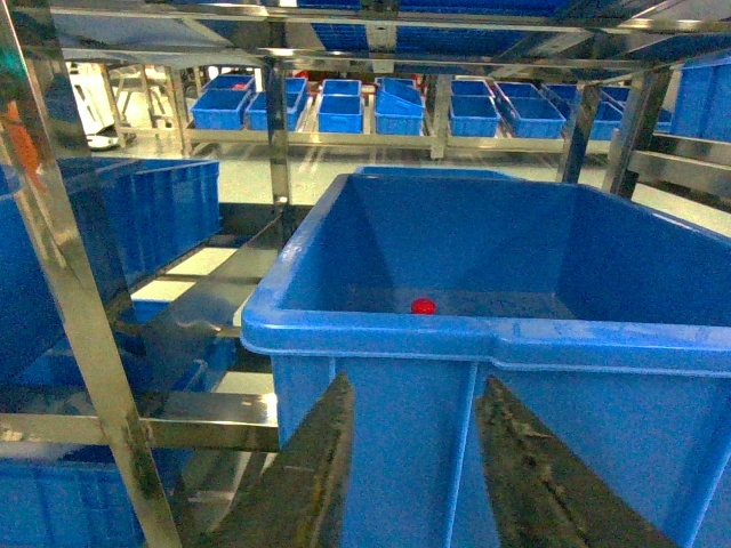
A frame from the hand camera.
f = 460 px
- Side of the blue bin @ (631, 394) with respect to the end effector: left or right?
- Right
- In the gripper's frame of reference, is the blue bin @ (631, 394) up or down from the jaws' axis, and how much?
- 8.6cm down
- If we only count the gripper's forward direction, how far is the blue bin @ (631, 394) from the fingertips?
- 8.9cm
